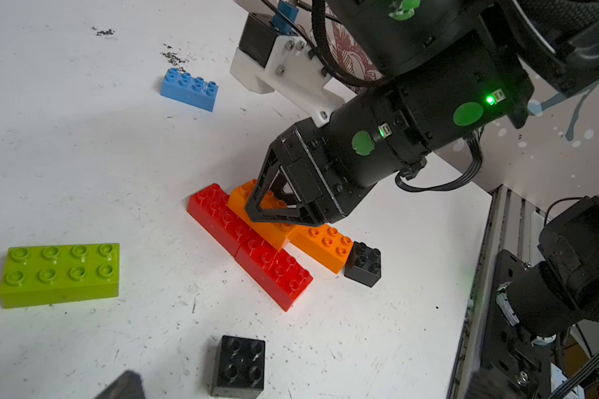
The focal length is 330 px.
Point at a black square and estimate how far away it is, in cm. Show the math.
Position in the image: (364, 263)
Edges: (357, 282), (372, 247)
Size in pixels = √((372 − 357)² + (282 − 247)²) = 38 px
Actual size ≈ 3.7 cm
Distance = focal length × actual size ÷ size in pixels = 330 × 3.7 ÷ 38 = 32.1 cm
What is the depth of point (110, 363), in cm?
21.4
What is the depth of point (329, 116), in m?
0.24
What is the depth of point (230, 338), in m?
0.23
